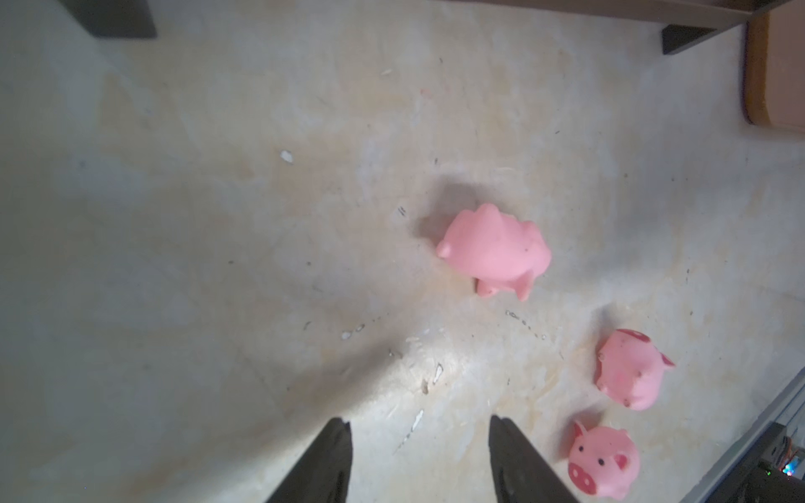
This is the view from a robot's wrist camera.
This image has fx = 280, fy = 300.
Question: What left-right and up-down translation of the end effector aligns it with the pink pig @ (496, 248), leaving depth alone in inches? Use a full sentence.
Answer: Relative to where the gripper currently aims, the pink pig @ (496, 248) lies 1.3 inches right and 1.8 inches up.

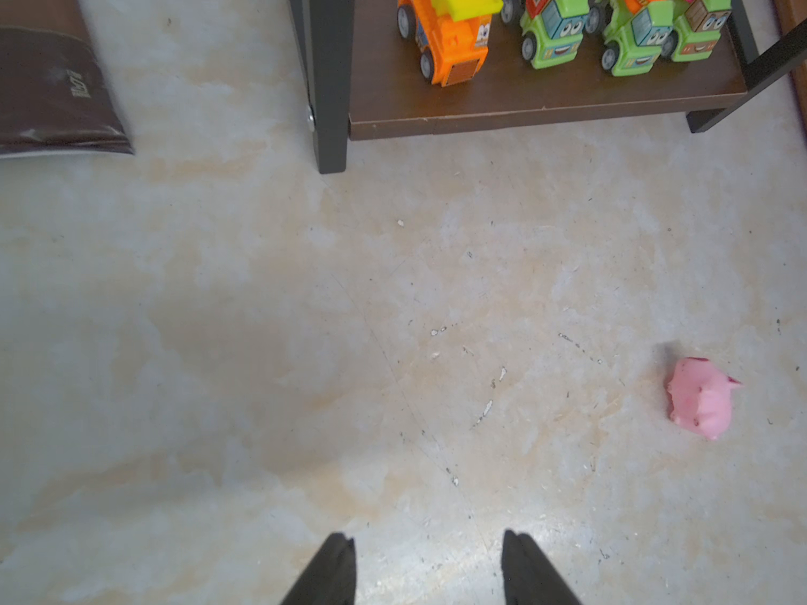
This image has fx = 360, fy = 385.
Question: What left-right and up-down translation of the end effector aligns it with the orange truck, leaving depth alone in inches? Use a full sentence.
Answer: Relative to where the gripper currently aims, the orange truck lies 0.5 inches right and 5.1 inches up.

